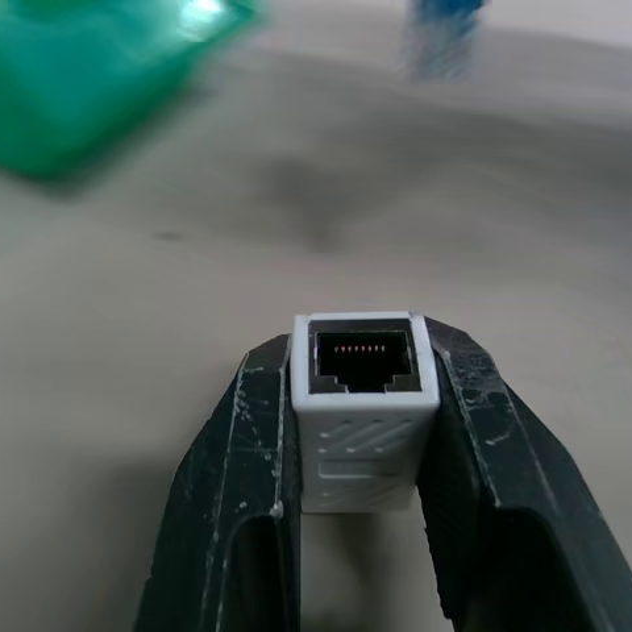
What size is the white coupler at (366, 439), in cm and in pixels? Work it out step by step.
Physical span ≈ 3.4 cm
Edges: (362, 312), (369, 511)
Apparent span = sqrt((369 - 362)^2 + (511 - 312)^2) = 199 px
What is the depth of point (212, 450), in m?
0.064
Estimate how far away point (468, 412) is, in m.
0.066
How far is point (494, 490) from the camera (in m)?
0.058
